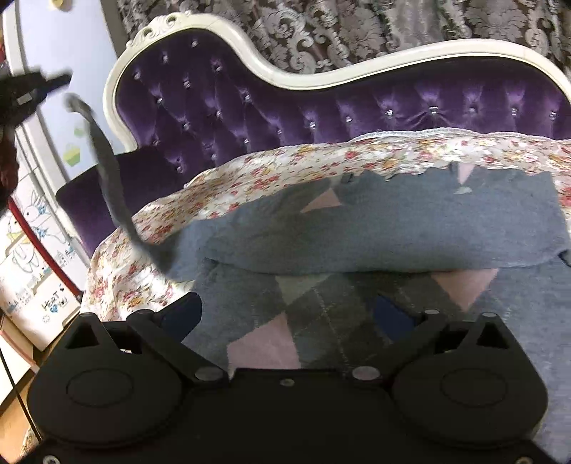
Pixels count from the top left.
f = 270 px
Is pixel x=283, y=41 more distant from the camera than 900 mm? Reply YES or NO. NO
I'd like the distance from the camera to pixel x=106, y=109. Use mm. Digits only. 589
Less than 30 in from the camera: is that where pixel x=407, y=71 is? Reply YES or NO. YES
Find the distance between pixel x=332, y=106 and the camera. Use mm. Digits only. 553
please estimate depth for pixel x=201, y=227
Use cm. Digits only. 35.9
